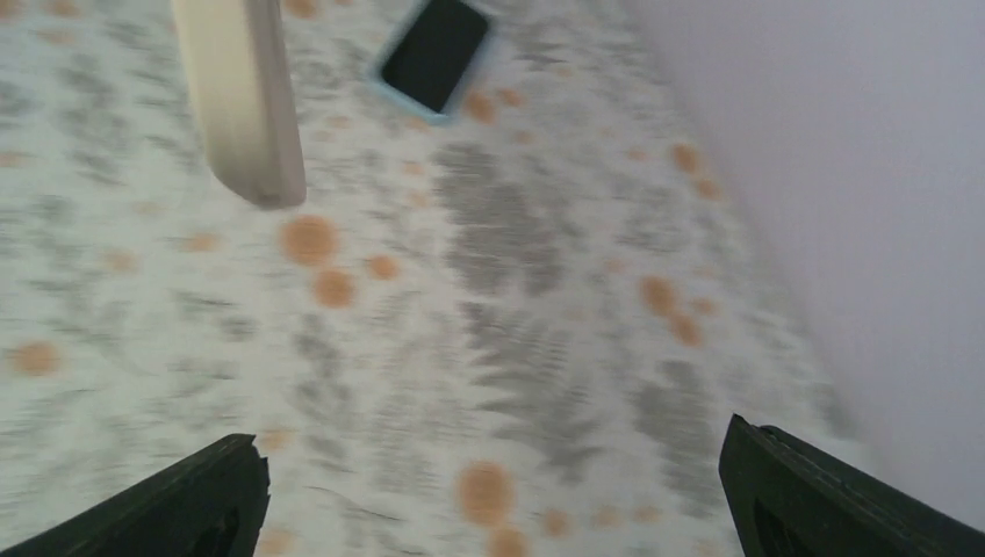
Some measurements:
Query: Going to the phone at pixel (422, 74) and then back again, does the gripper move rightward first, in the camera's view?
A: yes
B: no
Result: B
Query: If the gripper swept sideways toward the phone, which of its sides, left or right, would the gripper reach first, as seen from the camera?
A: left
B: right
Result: B
